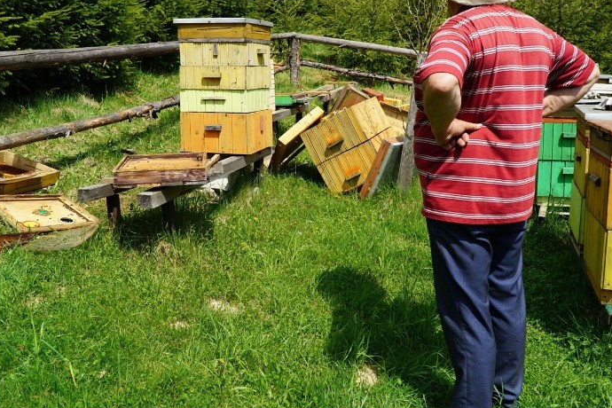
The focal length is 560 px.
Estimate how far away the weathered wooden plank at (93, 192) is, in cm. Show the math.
Endpoints: (76, 196), (114, 187)
Physical size ≈ 25.9 cm
Size in the image = √((114 - 76)² + (196 - 187)²) = 39 px
Distance from the camera = focal length × physical size / size in the image = 560 × 25.9 / 39 = 371.9 cm
